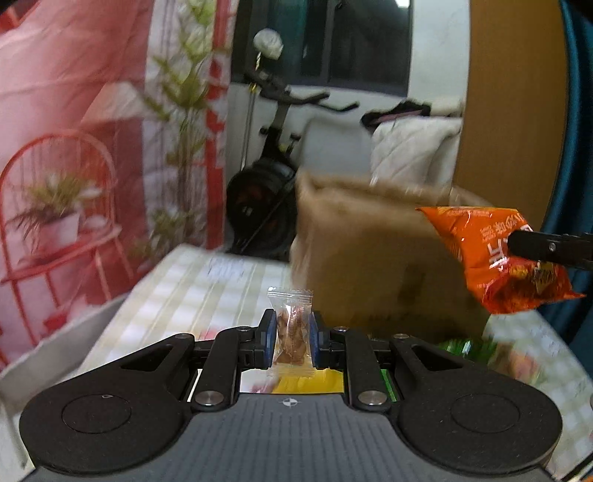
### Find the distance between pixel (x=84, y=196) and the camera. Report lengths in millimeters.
About 655 mm

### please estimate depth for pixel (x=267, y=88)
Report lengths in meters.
About 1.163 m

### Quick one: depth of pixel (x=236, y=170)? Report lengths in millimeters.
About 1624 mm

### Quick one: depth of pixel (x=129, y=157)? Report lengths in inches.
About 30.0 in

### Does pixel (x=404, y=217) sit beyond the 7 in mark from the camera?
Yes

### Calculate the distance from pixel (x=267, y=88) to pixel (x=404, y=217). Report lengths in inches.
About 45.6 in

